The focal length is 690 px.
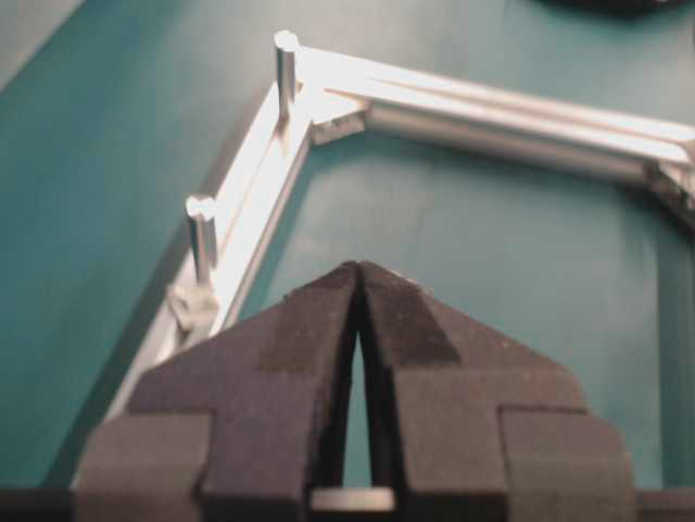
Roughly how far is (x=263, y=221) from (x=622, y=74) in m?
0.312

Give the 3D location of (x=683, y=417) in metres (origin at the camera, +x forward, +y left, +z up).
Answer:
(0.347, -0.176, -0.081)

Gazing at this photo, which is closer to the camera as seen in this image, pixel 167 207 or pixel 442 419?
pixel 442 419

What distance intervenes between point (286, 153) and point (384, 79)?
9.0 cm

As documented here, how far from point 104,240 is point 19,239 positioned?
4.8 cm

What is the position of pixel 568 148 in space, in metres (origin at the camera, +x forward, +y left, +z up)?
(0.440, -0.149, 0.069)

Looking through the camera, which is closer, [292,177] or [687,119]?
[292,177]

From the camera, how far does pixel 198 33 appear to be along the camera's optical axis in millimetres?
514

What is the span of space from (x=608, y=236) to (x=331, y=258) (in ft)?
0.556

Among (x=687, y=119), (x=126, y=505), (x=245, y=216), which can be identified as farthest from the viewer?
(x=687, y=119)

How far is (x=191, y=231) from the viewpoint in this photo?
30.7 cm

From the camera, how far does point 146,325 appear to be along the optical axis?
0.360 m

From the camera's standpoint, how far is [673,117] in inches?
19.20

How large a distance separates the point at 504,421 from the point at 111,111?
43.3cm

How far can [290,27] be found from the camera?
20.66 inches

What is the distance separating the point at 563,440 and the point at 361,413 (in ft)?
0.893

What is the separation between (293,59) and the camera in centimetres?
37.8

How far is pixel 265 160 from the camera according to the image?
0.408 m

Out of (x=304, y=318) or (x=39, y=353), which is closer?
(x=304, y=318)

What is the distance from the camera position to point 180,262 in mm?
386

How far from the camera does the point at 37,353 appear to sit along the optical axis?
0.346 metres

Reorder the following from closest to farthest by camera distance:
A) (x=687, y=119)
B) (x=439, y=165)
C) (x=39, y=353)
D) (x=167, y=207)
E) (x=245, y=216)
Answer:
(x=39, y=353) < (x=245, y=216) < (x=167, y=207) < (x=439, y=165) < (x=687, y=119)

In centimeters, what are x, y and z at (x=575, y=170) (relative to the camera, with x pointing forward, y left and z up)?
(44.6, -15.5, 5.6)
